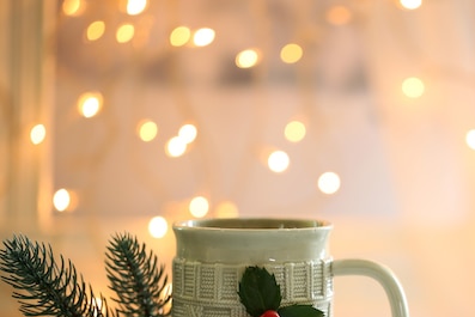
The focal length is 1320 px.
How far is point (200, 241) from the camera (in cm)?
71.1
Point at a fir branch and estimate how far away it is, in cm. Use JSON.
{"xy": [140, 296], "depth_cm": 76.8}
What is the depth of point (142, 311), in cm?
77.0
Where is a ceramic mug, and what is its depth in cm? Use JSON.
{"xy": [221, 308], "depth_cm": 70.8}
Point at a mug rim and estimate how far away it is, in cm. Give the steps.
Location: (253, 224)
Opposite edges: (172, 224), (332, 224)
Apparent size = 332 − 172 = 160 px
Actual size ≈ 9.3 cm
Distance from the camera = focal length × actual size ÷ apparent size = 1320 × 9.3 ÷ 160 = 76.7 cm
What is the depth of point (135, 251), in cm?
77.8
